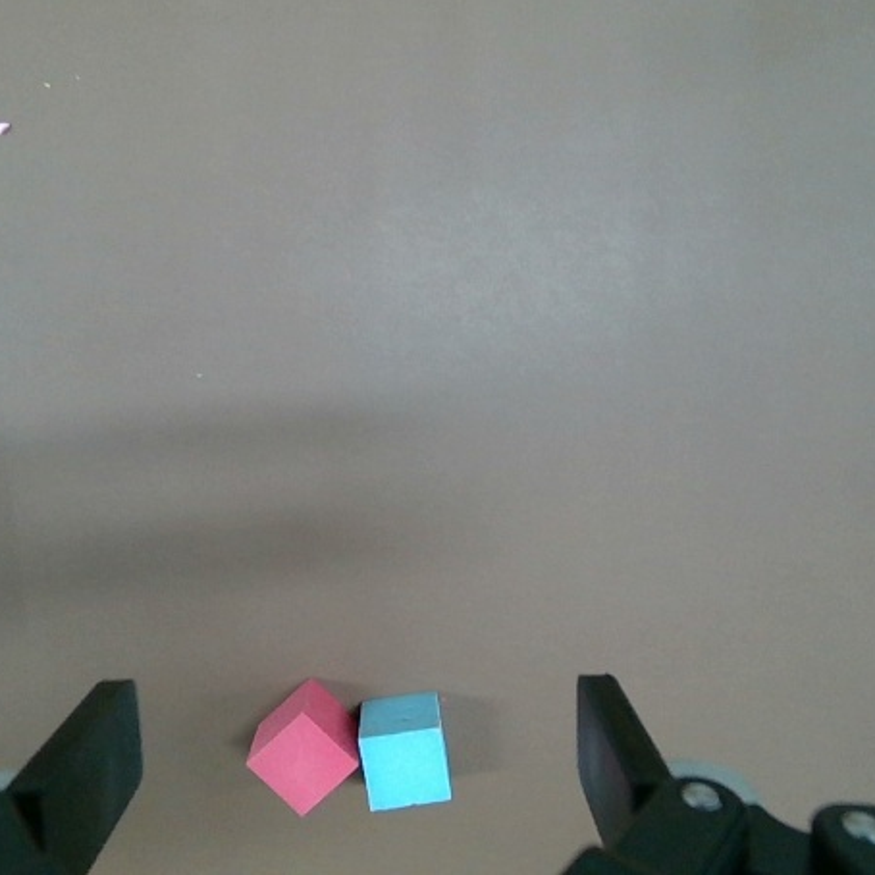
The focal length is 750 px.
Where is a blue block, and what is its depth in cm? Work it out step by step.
Position in the image: (401, 744)
Edge pixels: (395, 696), (411, 804)
Span in pixels = √((411 - 395)² + (804 - 696)²) = 109 px
Real span ≈ 7.9 cm
Distance from the camera = focal length · real span / span in pixels = 750 · 7.9 / 109 = 54.4 cm
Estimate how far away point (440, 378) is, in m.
0.57
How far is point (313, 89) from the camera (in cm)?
54.8
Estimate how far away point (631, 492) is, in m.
0.59
